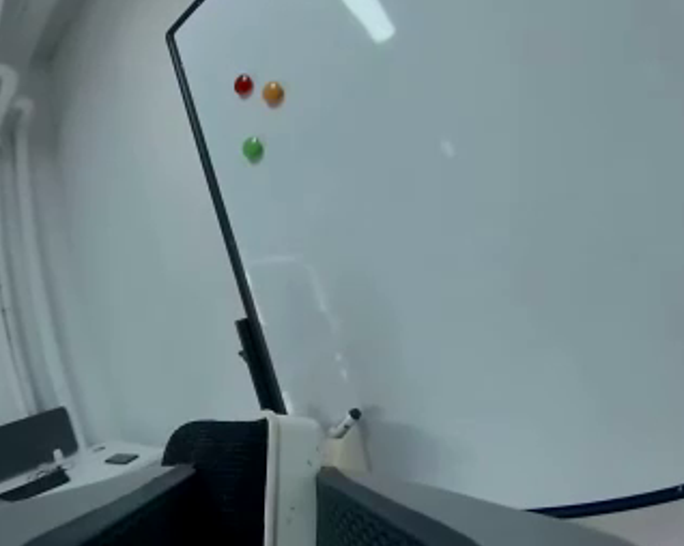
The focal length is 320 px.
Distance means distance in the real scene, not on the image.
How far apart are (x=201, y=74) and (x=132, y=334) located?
1.161 metres

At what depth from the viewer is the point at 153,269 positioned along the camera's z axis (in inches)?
42.76

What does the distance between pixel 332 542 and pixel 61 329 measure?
187.9 cm

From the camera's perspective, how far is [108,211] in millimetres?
1222

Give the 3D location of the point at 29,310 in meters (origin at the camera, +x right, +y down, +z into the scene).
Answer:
(-1.546, 0.155, 1.142)

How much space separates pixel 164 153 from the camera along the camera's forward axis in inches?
40.45

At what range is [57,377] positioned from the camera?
1146 mm

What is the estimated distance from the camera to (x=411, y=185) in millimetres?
346

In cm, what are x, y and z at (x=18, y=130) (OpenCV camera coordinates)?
(-184.2, -93.9, 126.3)

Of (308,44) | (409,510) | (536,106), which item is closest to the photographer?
(409,510)

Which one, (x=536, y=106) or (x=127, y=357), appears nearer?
(x=536, y=106)

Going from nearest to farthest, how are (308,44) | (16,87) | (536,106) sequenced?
(536,106) → (308,44) → (16,87)

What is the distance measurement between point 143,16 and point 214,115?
1262 millimetres

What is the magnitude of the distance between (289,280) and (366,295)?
109 millimetres

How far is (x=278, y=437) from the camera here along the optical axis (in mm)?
93

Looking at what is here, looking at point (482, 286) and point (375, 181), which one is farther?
point (375, 181)

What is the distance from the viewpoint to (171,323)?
105.9cm

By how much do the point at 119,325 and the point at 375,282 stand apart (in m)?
1.377

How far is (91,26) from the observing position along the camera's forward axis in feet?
4.195

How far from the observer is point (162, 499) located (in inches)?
2.69

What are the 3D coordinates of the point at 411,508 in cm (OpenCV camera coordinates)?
(2.1, 5.9, 7.2)

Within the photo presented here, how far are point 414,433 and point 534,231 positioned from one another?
9.94 inches
